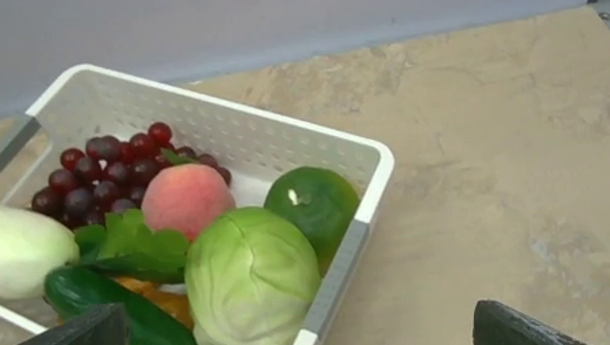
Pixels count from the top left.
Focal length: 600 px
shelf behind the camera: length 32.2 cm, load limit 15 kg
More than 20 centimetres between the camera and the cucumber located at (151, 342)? yep
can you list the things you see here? there's a white basket with dark red grapes, a peach, a cabbage, a round green fruit, some green leaves, a long dark green vegetable and a pale rounded item, all on a tan surface, plus the dark tips of the gripper.
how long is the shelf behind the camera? the shelf behind the camera is 32.2 cm long.
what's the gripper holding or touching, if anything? it doesn't look like it's holding anything.
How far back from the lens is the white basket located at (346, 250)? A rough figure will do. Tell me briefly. Around 37 centimetres.
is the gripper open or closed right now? the gripper is open, with its two fingers spread wide apart.
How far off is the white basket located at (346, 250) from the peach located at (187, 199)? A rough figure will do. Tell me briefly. roughly 13 centimetres
